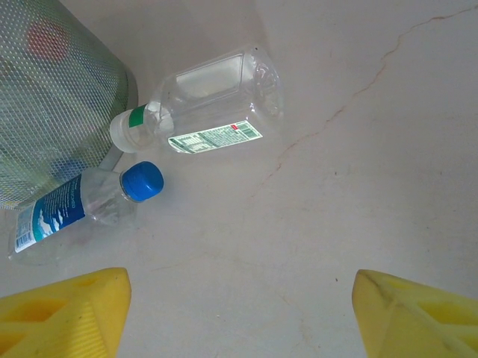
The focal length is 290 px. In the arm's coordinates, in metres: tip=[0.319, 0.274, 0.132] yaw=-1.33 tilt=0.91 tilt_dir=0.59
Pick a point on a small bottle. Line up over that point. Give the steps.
Small bottle: pixel (95, 203)
Where the gripper would land: (313, 288)
Gap right in the picture ≈ -0.161 m
Gap up in the picture ≈ 0.064 m
Picture right, in the arm's axes = (cos(yaw), sin(yaw)) = (cos(-1.33), sin(-1.33)) = (0.238, -0.971)
Picture up, in the arm's axes = (-sin(yaw), cos(yaw)) = (0.971, 0.238)
Move = gap right × picture right + gap up × picture up = -0.161 × (0.238, -0.971) + 0.064 × (0.971, 0.238) = (0.024, 0.172) m
New position = tip + move = (0.319, 0.274) + (0.024, 0.172) = (0.343, 0.446) m
Distance to move = √(0.024² + 0.172²) = 0.174 m
Already lined up (within 0.02 m)? 0.174 ≥ 0.02, so no
